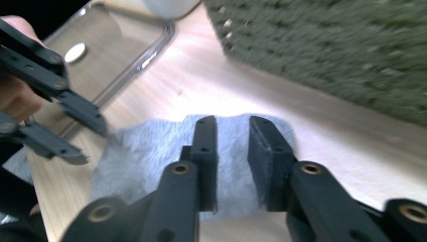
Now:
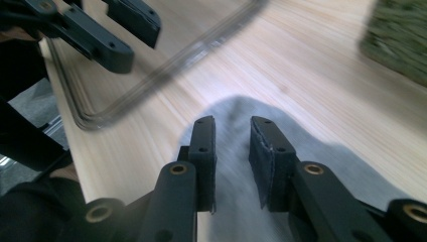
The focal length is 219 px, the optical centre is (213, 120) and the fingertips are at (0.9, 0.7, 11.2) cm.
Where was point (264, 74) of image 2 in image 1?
[168, 85]
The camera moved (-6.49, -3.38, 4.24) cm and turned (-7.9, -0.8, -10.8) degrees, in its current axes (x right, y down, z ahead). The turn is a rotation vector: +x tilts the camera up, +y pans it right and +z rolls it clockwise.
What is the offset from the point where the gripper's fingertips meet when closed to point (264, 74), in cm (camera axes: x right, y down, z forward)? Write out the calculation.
In image 1: (168, 85)
Lens distortion: small
Corrected for the turn = (168, 85) rotated by (7.9, 0.8, 10.8) degrees = (180, 46)
Shift in x = 180 − 264 = -84 px
Pixels from centre = 180 − 213 = -33 px
Depth = (focal length × move right − pixels from centre × move ahead) / shift = (219 × (-6.49) − (-33) × 4.24) / (-84) = (-1421.31 − (-139.92)) / (-84) = -1281.39 / (-84) = 15.3 cm
Right of the camera = (x − centre x) × depth / focal length = (264 − 213) × 15.3 / 219 = 3.6 cm
Down from the camera = (y − centre y) × depth / focal length = (74 − 120) × 15.3 / 219 = -3.2 cm
From the fingertips = (right, down, depth) − fingertips = (3.6, -3.2, 15.3) − (0.9, 0.7, 11.2) = (2.7, -3.9, 4.1) cm
Between the fingers? no
